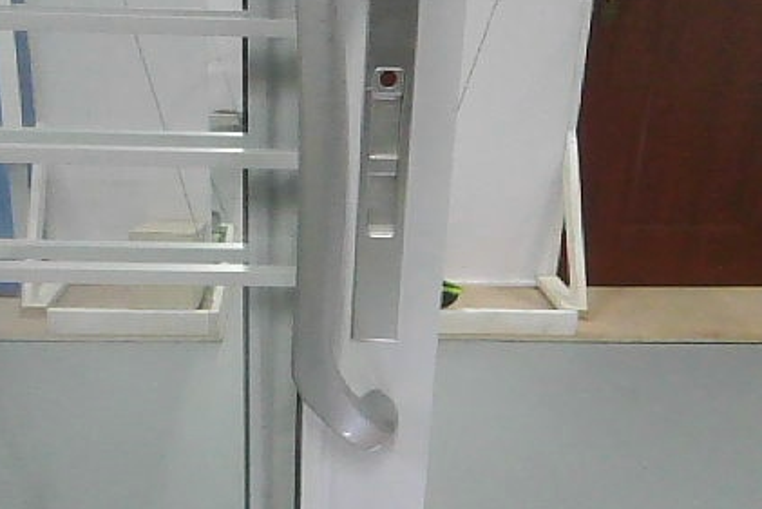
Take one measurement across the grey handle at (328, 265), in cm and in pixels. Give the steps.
True size ~ 23.0 cm
Endpoints: (296, 4), (351, 443)
Size in the image = sqrt((351 - 296)**2 + (443 - 4)**2) = 442 px
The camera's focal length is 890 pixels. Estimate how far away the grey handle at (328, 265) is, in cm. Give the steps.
Distance from the camera = focal length * true size / size in the image = 890 * 23.0 / 442 = 46.3 cm
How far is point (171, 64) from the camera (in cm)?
48.2
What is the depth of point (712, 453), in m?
2.12
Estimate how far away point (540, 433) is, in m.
2.19
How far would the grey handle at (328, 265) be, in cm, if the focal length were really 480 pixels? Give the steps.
Distance from the camera = focal length * true size / size in the image = 480 * 23.0 / 442 = 25.0 cm
